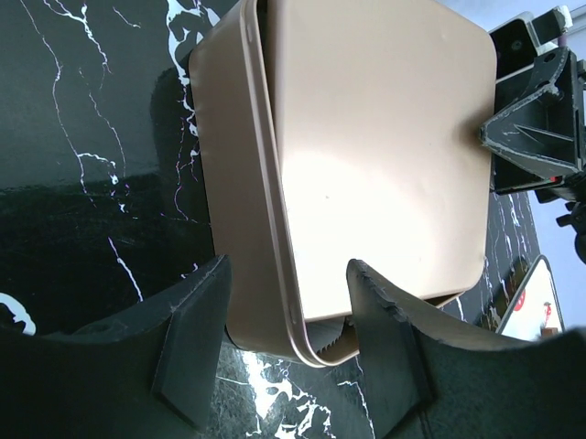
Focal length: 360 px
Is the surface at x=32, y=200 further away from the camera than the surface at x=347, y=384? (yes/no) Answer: no
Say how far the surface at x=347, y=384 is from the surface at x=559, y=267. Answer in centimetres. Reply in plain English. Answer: My estimate is 59.6cm.
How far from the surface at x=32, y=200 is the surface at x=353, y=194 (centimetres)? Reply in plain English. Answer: ~14.2cm
